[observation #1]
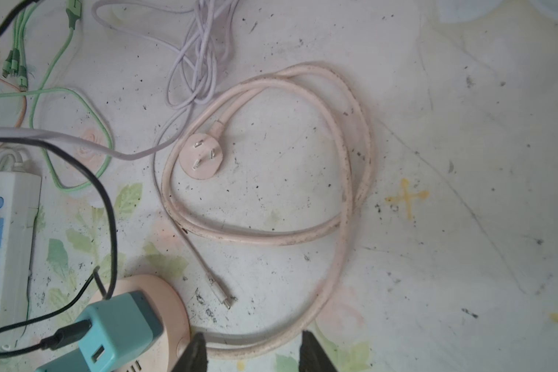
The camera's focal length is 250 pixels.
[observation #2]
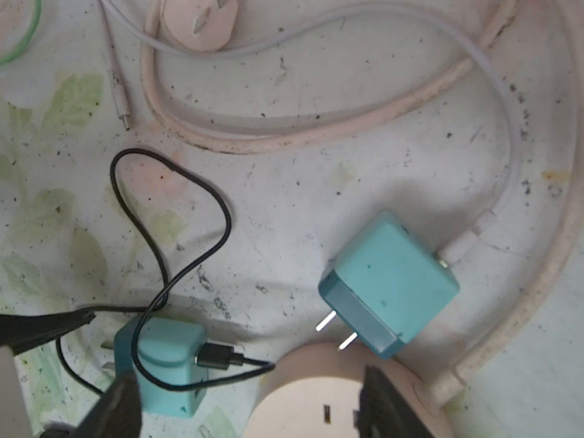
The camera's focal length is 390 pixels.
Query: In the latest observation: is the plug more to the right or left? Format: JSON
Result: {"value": "right"}
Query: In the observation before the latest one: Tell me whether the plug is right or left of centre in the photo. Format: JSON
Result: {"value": "left"}
